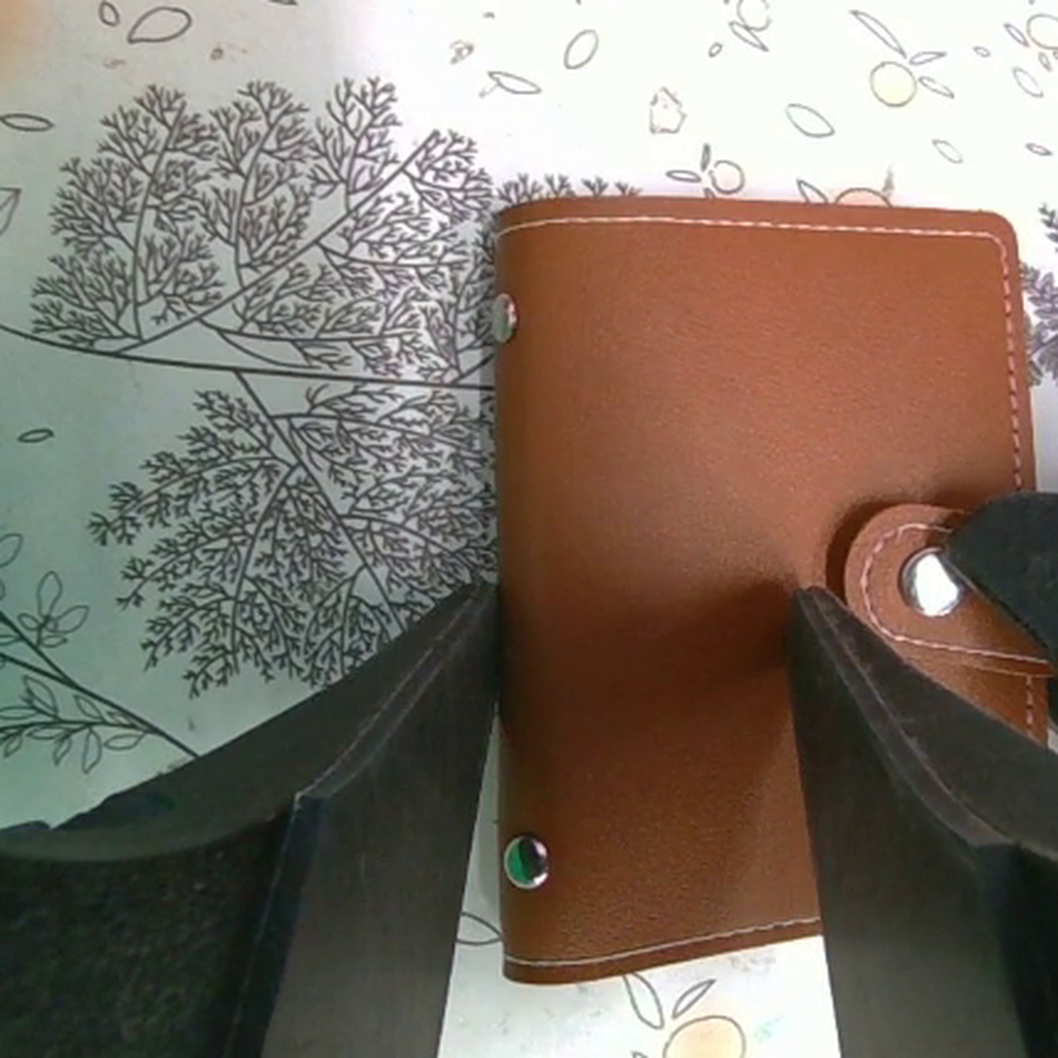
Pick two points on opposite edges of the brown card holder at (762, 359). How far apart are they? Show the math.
Physical size: about 10.6 cm
Edges: (770, 202), (774, 939)
Apparent size = sqrt((774 - 770)^2 + (939 - 202)^2) = 737 px
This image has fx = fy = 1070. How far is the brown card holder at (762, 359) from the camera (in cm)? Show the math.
Distance from the camera = focal length * physical size / apparent size = 1070 * 10.6 / 737 = 15.4 cm
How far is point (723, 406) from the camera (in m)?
0.15
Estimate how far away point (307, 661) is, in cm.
14.5
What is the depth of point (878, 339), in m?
0.16
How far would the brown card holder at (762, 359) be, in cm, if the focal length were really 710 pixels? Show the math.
Distance from the camera = focal length * physical size / apparent size = 710 * 10.6 / 737 = 10.2 cm
